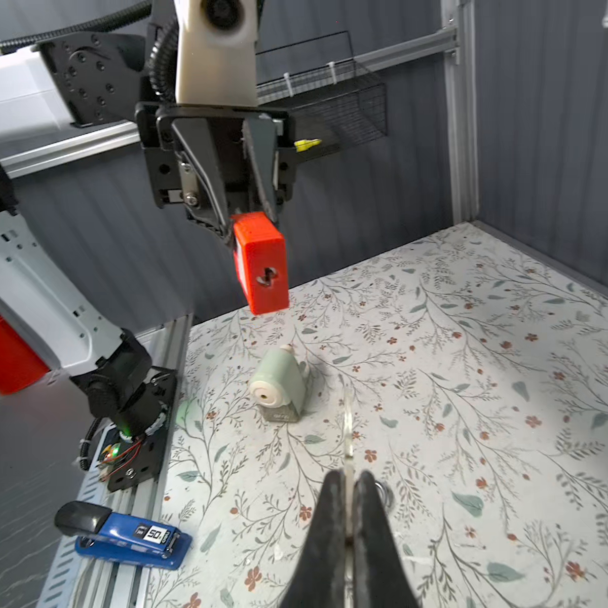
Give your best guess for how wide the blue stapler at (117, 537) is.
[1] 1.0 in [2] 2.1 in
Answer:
2
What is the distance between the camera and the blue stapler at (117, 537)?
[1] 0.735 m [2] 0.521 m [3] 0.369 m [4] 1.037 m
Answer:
3
